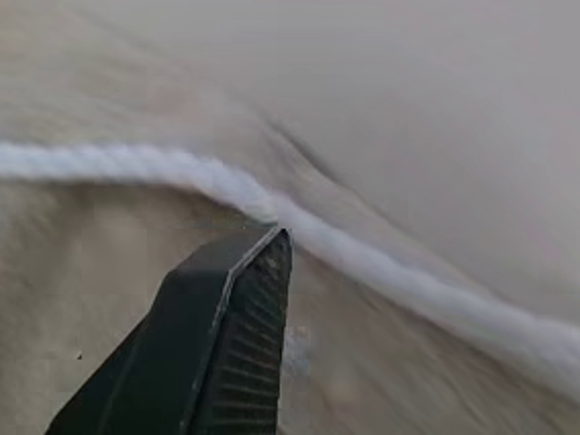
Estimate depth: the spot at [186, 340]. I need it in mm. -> About 73 mm.
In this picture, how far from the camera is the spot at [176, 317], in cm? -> Looks like 7.5 cm.
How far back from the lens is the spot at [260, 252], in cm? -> It's 8.8 cm away.
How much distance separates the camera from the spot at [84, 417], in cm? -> Looks like 6.9 cm.
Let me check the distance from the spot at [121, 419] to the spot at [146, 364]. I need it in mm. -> 6 mm or so.
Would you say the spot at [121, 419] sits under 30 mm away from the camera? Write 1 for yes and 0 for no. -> 0
